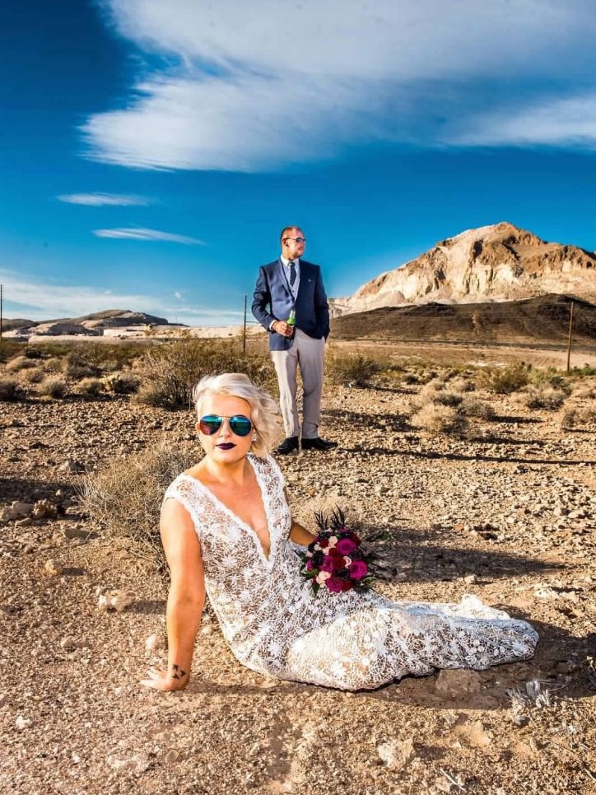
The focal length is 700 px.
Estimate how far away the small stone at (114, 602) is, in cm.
396.7
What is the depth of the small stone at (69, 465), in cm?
711.7
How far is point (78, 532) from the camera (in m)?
5.188
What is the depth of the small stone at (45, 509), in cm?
553.9
